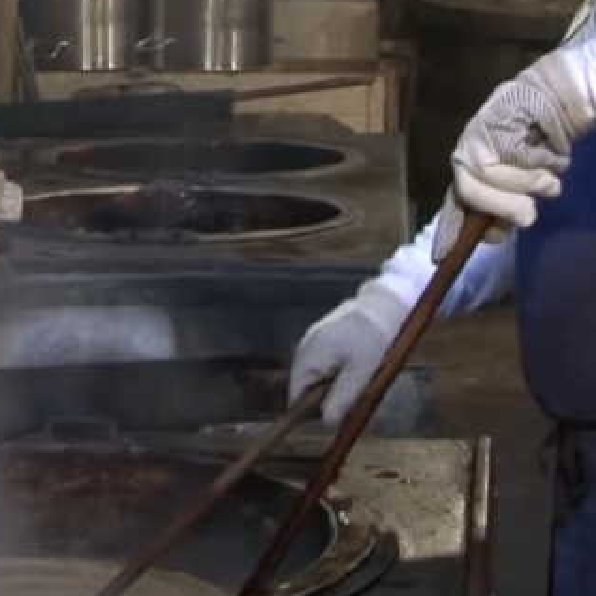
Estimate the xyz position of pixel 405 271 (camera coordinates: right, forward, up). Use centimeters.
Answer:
(16, 304, 4)

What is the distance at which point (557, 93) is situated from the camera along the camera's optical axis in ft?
7.75

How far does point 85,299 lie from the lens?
154 inches

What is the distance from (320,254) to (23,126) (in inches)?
72.0

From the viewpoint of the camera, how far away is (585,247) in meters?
2.64

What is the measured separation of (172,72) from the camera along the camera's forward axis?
725 cm

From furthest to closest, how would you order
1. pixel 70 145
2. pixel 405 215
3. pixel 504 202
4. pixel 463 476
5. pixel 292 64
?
pixel 292 64 > pixel 70 145 > pixel 405 215 > pixel 463 476 > pixel 504 202

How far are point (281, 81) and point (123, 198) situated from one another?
2.49 meters

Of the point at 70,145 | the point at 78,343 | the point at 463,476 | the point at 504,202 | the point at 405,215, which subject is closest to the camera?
the point at 504,202

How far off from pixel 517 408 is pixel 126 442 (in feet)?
12.9

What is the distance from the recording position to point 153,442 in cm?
305

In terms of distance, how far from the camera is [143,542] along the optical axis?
301 centimetres

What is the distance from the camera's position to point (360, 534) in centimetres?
264

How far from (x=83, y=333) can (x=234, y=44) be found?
11.7 feet

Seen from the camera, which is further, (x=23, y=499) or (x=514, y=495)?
(x=514, y=495)

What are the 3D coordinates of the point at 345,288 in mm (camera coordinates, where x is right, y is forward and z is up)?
(89, 3854, 18)

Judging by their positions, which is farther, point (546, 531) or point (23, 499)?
point (546, 531)

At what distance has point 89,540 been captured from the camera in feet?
9.96

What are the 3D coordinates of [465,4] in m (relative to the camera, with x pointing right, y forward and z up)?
(0.70, 8.50, 1.23)

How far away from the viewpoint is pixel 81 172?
17.0ft

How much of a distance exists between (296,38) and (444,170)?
86 centimetres

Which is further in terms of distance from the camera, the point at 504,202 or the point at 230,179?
the point at 230,179

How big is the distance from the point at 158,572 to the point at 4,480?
0.87 ft
